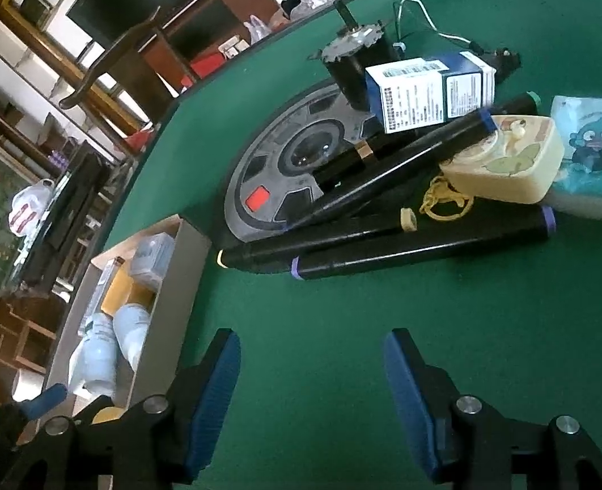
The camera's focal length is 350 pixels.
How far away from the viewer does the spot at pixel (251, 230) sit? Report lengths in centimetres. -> 25.8 centimetres
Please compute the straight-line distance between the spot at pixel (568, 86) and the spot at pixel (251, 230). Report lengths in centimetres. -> 25.0 centimetres
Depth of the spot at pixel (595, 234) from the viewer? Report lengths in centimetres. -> 11.5 centimetres
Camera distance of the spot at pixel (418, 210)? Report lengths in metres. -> 0.177 metres
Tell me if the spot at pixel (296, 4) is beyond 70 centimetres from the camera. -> yes
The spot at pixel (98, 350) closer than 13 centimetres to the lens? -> no
